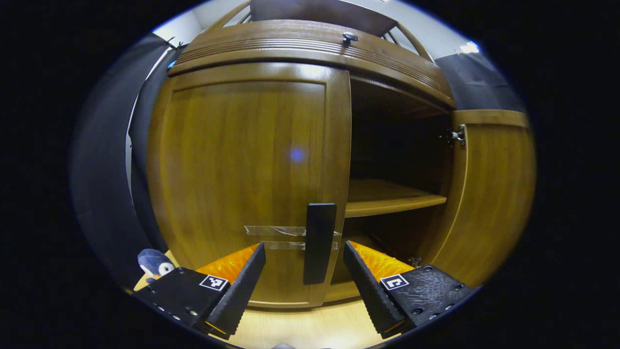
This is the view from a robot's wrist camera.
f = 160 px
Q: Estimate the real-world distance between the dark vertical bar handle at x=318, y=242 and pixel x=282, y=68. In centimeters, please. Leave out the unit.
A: 22.9
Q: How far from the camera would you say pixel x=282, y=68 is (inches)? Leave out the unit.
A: 5.7
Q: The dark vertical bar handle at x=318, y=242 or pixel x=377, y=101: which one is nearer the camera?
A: dark vertical bar handle at x=318, y=242
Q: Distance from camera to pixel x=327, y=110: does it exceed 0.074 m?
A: yes
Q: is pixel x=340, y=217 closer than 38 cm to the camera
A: yes
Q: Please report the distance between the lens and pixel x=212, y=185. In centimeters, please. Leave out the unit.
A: 15.4
